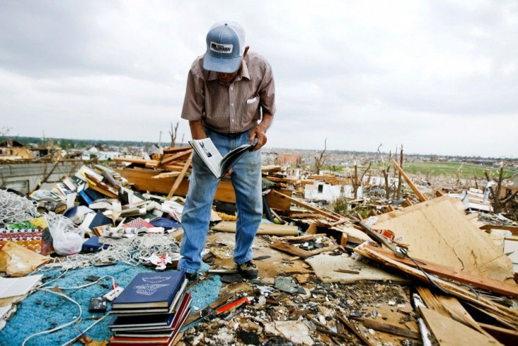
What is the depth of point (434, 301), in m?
2.330
